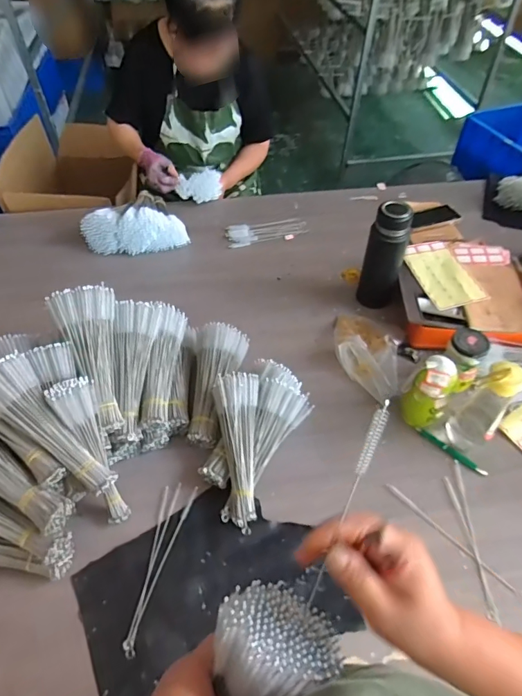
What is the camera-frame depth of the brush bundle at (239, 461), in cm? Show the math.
Edge pixels: (247, 373), (242, 533)
True size parallel to the image plane ≈ 26.9 cm
Apparent size = √((247 - 242)² + (533 - 373)²) = 160 px
Focal length ≈ 440 px
Distance from the camera = focal length · true size / apparent size = 440 · 26.9 / 160 = 74.0 cm
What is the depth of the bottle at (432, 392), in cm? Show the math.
Edge pixels: (449, 358), (408, 425)
True size parallel to the image plane ≈ 13.6 cm
Apparent size = √((449 - 408)² + (425 - 358)²) = 79 px
Distance from the camera = focal length · true size / apparent size = 440 · 13.6 / 79 = 75.7 cm
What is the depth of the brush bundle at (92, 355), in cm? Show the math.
Edge pixels: (57, 291), (121, 430)
True size parallel to the image plane ≈ 24.5 cm
Apparent size = √((121 - 57)² + (430 - 291)²) = 153 px
Distance from the camera = focal length · true size / apparent size = 440 · 24.5 / 153 = 70.5 cm
